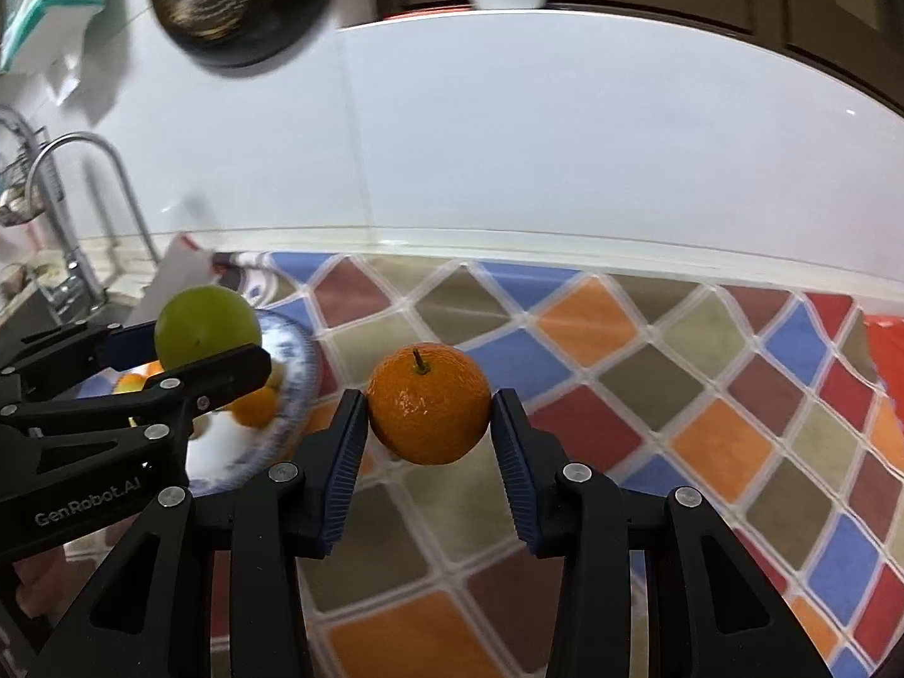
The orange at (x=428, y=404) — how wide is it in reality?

Roughly 3.9 cm.

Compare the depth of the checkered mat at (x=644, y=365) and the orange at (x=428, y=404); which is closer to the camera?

The orange.

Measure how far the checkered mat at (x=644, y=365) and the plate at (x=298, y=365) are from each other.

Roughly 26.7 cm.

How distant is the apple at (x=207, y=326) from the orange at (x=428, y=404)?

Roughly 9.9 cm.

